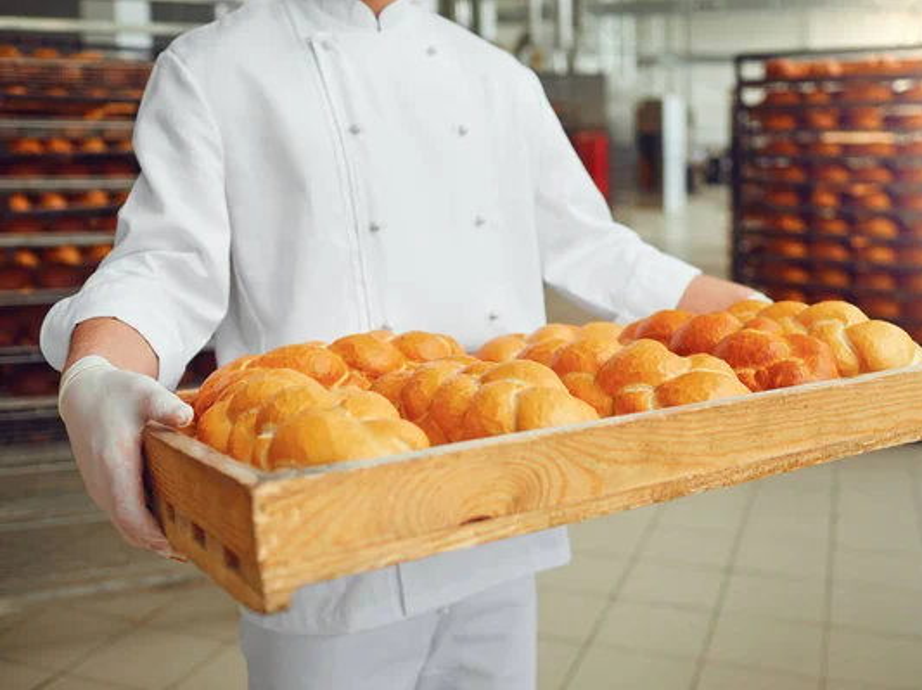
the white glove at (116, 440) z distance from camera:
1.26 metres
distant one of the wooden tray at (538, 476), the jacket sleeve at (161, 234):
the jacket sleeve
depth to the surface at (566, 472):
1.19 metres
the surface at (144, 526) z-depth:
1.29 metres
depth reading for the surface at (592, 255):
1.98 metres
